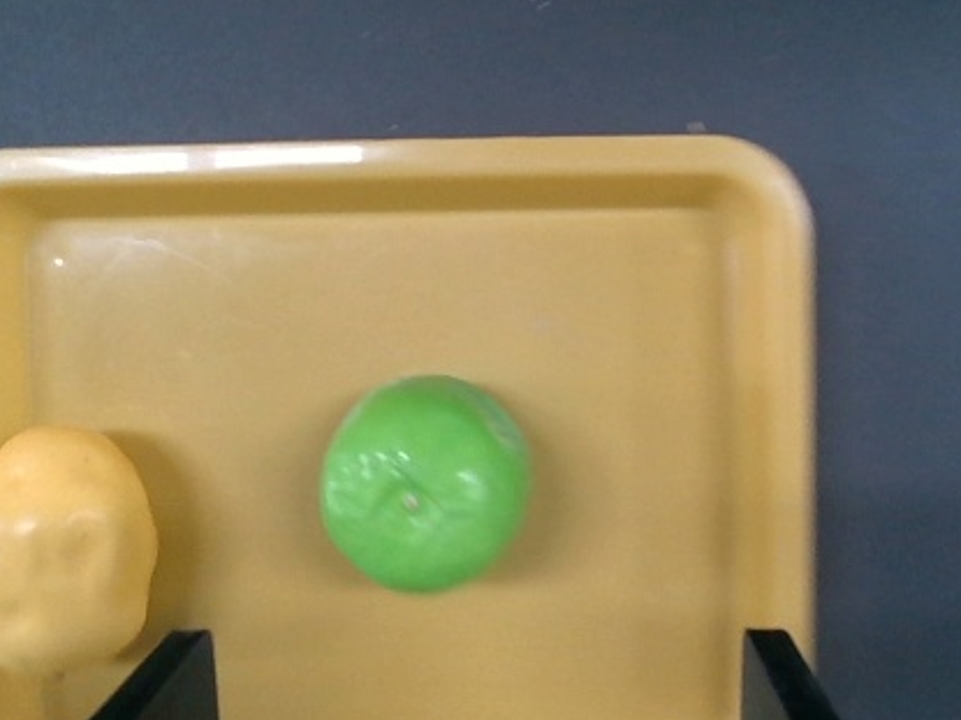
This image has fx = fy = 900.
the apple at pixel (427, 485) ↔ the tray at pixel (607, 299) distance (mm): 108
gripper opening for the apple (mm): 72
